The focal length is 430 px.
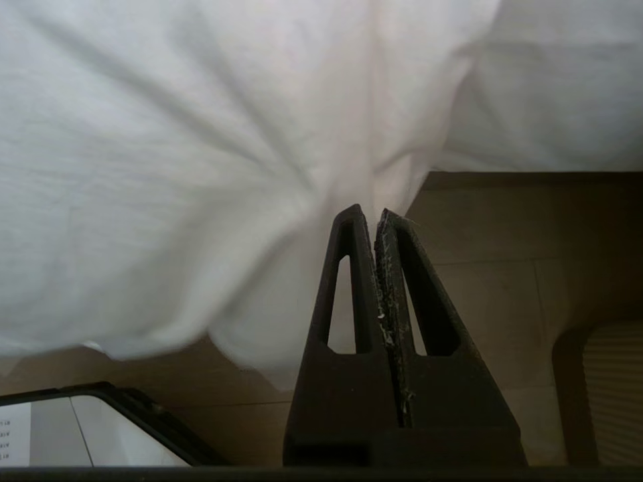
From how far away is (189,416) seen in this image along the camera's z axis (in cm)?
68.2

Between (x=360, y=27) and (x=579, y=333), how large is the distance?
2.235ft

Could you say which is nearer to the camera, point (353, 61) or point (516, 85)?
point (353, 61)

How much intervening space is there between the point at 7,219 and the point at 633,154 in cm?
42.8

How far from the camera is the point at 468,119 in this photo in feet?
0.94

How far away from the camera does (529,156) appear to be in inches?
13.26

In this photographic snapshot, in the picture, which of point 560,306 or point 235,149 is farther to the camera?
point 560,306

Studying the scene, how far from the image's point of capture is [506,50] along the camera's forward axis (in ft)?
0.76

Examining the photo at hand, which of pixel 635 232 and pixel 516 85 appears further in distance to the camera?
pixel 635 232

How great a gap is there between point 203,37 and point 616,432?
67.4 centimetres

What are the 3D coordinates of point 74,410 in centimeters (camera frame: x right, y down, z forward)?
(-25.3, 17.3, 45.4)

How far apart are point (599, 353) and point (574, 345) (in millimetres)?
67

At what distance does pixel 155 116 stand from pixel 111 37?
0.03 m

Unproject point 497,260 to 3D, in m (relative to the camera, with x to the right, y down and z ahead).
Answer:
(0.292, 0.033, 0.709)

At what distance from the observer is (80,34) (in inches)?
6.32

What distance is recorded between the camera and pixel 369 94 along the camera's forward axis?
0.563 feet

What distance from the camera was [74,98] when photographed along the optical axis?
17.1 cm

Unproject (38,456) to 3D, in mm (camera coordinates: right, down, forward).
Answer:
(-286, 218, 450)

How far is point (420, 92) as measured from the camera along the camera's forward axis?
0.18 meters

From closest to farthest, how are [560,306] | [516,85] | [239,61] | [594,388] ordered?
[239,61]
[516,85]
[594,388]
[560,306]

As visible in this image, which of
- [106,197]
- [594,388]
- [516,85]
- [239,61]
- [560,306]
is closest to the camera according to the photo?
[239,61]

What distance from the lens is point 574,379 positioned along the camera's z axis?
646 millimetres

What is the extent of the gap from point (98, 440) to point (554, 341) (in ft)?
2.17
